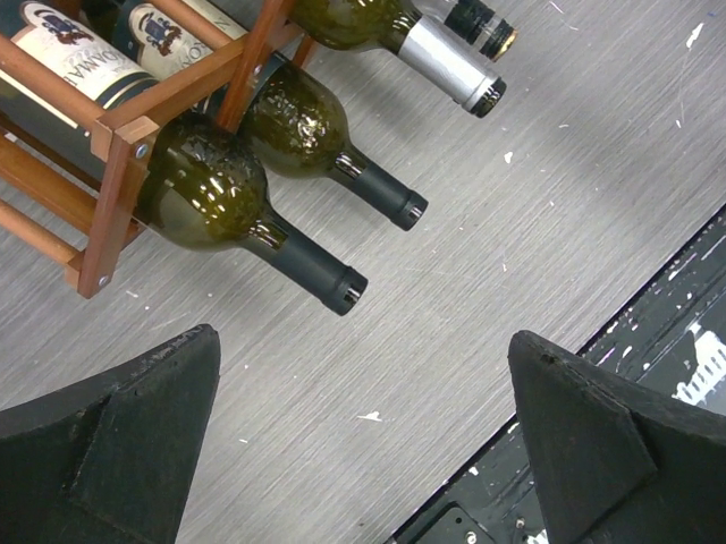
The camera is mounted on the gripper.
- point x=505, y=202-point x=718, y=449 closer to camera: Point x=718, y=449
